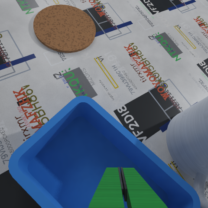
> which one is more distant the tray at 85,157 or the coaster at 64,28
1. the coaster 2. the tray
1. the coaster
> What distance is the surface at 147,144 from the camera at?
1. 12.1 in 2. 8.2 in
2. 8.2 in
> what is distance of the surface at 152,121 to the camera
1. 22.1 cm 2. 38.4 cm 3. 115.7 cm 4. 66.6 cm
1. 22.1 cm
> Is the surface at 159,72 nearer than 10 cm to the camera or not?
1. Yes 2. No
2. No
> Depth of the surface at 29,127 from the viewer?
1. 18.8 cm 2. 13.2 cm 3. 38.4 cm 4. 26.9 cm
1. 18.8 cm
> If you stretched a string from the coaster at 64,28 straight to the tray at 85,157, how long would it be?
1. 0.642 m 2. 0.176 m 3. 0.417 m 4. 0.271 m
2. 0.176 m
